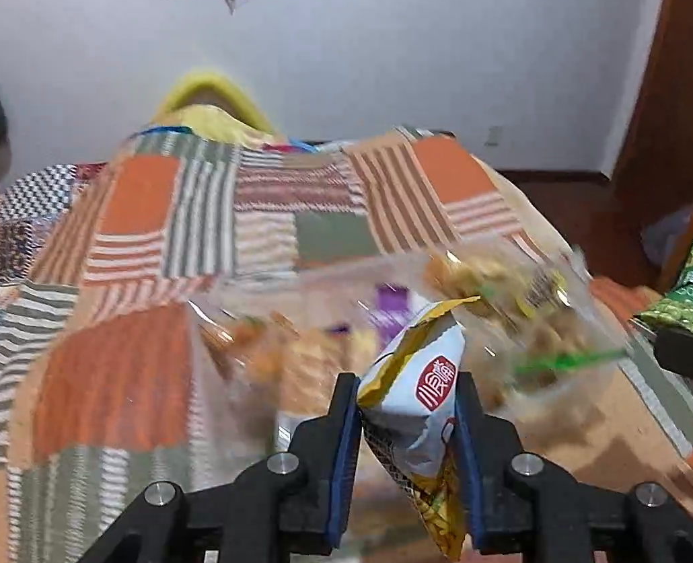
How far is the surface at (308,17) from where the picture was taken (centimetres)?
It's about 127.8 centimetres away.
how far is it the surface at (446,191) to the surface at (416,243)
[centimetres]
Approximately 13.9 centimetres.
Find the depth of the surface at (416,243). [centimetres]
It's roughly 57.3 centimetres from the lens.
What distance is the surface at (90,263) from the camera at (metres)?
Looks like 0.502 metres.
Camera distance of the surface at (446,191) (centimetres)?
Roughly 65.2 centimetres.
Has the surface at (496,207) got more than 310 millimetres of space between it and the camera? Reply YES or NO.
YES
